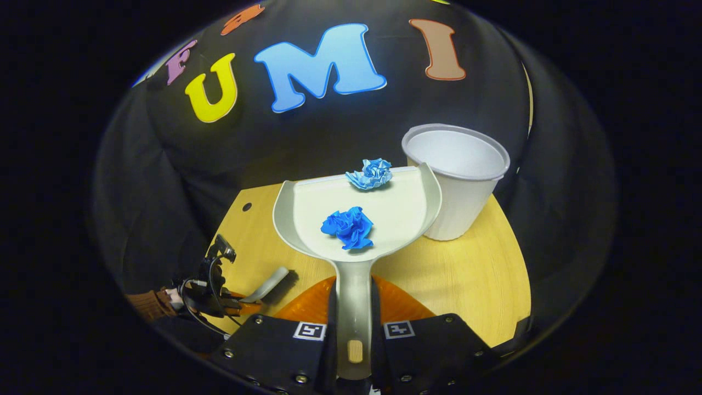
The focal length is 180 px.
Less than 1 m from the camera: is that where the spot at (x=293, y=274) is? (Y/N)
Y

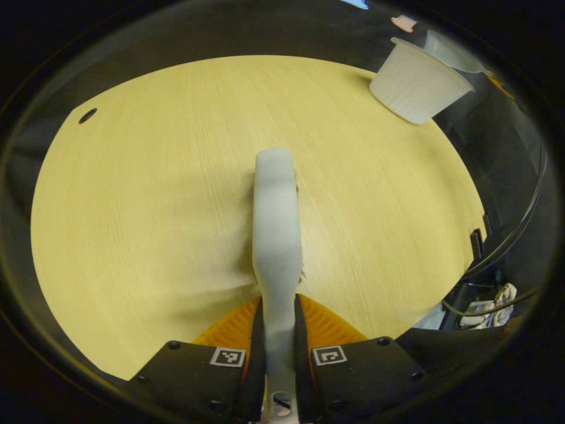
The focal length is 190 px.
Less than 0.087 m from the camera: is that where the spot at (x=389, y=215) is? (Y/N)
N

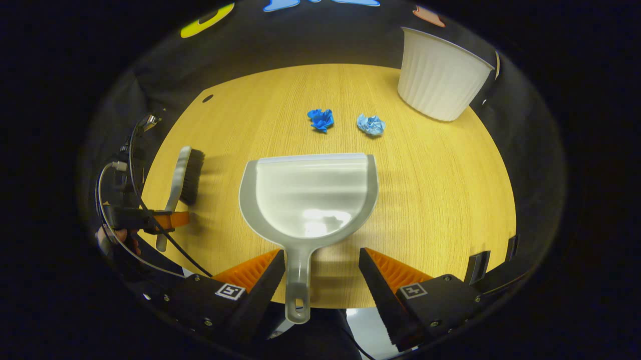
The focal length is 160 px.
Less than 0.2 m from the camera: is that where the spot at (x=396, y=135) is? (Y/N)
N

